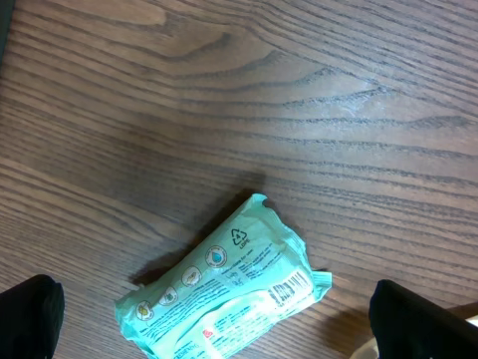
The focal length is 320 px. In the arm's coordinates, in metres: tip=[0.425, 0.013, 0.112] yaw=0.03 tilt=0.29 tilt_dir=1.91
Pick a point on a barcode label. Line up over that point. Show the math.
Barcode label: pixel (287, 292)
Where the gripper would land: (228, 199)
Offset right in the image ~ 0.038 m
Offset up in the image ~ -0.052 m
Image right, in the arm's axes = (cos(yaw), sin(yaw)) = (cos(0.03), sin(0.03)) = (1.000, 0.030)
Image up, in the arm's axes = (-sin(yaw), cos(yaw)) = (-0.030, 1.000)
Move = offset right * image right + offset up * image up = 0.038 * (1.000, 0.030) + (-0.052) * (-0.030, 1.000) = (0.040, -0.051) m
New position = tip + move = (0.425, 0.013) + (0.040, -0.051) = (0.465, -0.038) m
Distance to move = sqrt(0.040**2 + (-0.051)**2) = 0.065 m
Lined up to begin with (within 0.02 m)? 0.065 >= 0.02, so no
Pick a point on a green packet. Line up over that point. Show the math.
Green packet: pixel (243, 282)
Where the gripper would land: (228, 199)
Offset right in the image ~ 0.012 m
Offset up in the image ~ -0.044 m
Image right, in the arm's axes = (cos(yaw), sin(yaw)) = (cos(0.03), sin(0.03)) = (1.000, 0.030)
Image up, in the arm's axes = (-sin(yaw), cos(yaw)) = (-0.030, 1.000)
Move = offset right * image right + offset up * image up = 0.012 * (1.000, 0.030) + (-0.044) * (-0.030, 1.000) = (0.013, -0.044) m
New position = tip + move = (0.425, 0.013) + (0.013, -0.044) = (0.438, -0.031) m
Distance to move = sqrt(0.013**2 + (-0.044)**2) = 0.046 m
Lined up to begin with (within 0.02 m)? 0.046 >= 0.02, so no
